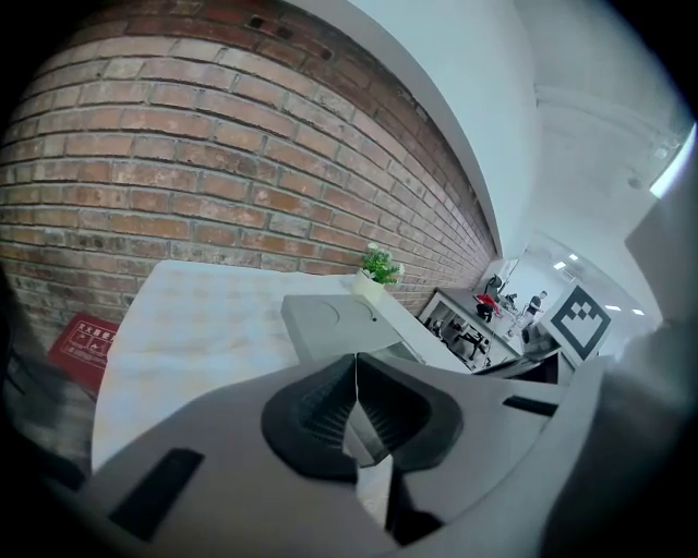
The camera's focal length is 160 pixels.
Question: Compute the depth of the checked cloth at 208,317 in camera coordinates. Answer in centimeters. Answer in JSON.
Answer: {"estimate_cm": 25.0}

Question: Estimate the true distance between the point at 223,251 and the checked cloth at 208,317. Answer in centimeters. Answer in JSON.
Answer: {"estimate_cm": 19.8}

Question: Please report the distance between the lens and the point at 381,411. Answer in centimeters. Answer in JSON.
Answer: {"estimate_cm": 8.0}

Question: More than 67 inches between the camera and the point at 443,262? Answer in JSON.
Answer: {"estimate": false}

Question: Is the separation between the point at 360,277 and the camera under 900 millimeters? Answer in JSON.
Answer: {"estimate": true}

